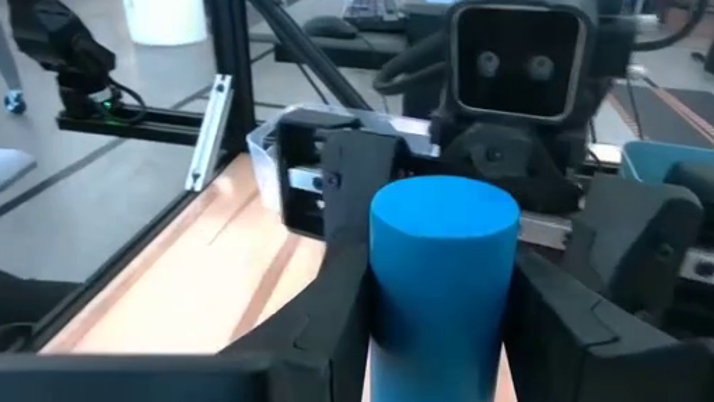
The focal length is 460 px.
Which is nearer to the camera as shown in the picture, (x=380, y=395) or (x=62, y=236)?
(x=380, y=395)

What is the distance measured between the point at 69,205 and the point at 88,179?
194 mm

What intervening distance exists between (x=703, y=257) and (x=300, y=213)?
0.151 metres

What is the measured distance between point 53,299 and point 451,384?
452mm

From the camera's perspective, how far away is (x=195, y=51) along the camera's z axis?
3.600m

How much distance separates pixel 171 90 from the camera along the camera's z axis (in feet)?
9.336

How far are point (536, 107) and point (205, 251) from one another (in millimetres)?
379

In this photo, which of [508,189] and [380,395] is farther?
[508,189]

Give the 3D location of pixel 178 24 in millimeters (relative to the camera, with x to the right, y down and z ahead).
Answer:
(-1369, -1360, 3538)

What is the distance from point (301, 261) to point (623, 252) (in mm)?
351

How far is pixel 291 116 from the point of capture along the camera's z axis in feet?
0.622

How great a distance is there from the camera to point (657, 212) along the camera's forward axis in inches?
4.77

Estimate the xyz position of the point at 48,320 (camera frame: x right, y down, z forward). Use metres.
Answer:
(-0.244, 0.094, 0.374)

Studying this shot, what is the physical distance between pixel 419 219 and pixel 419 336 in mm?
23

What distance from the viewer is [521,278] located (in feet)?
0.283

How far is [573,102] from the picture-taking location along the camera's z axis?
150mm

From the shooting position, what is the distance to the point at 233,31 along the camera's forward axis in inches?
21.13

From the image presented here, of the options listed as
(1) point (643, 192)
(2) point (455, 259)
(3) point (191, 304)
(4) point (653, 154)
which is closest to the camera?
(2) point (455, 259)

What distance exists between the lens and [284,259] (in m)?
0.449

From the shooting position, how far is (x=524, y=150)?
0.160 metres

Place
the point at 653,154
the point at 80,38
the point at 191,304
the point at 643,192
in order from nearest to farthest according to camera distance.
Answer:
the point at 643,192, the point at 191,304, the point at 653,154, the point at 80,38

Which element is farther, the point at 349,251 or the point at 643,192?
the point at 643,192

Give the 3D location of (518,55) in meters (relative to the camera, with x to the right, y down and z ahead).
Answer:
(0.055, -0.049, 0.149)
